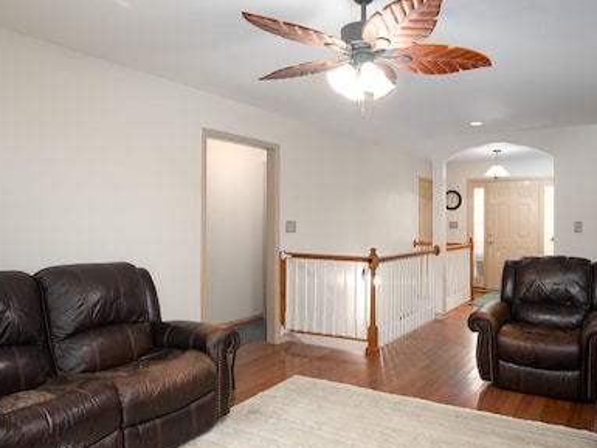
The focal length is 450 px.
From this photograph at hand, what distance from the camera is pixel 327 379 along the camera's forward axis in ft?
12.5

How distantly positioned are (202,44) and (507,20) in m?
1.90

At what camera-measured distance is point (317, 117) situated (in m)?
5.02

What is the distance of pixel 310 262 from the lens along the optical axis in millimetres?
4981

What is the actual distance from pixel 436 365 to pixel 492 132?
3177mm

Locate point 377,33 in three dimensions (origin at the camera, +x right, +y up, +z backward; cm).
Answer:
(34, 80, -188)

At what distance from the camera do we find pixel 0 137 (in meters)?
3.04

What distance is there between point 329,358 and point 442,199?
3.03m

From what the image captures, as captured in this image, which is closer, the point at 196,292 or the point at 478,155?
the point at 196,292

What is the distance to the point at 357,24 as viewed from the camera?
2.13 meters

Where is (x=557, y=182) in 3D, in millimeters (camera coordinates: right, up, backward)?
(3197, 519, -5183)

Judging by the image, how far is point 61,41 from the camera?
3.19 metres

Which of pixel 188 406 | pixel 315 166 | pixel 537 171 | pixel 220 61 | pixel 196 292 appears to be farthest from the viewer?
pixel 537 171

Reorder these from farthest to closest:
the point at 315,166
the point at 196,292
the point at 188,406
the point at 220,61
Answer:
1. the point at 315,166
2. the point at 196,292
3. the point at 220,61
4. the point at 188,406

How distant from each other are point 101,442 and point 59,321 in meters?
0.83

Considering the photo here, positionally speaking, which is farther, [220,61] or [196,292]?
[196,292]

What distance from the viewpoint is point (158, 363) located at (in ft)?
9.25

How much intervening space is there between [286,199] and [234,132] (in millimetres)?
956

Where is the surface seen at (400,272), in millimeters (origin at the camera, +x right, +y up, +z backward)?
(1212, -561, -5151)

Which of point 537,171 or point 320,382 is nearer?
point 320,382

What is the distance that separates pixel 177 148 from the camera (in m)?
4.02

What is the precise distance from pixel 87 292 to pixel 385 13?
2419mm

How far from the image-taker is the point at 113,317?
310 centimetres
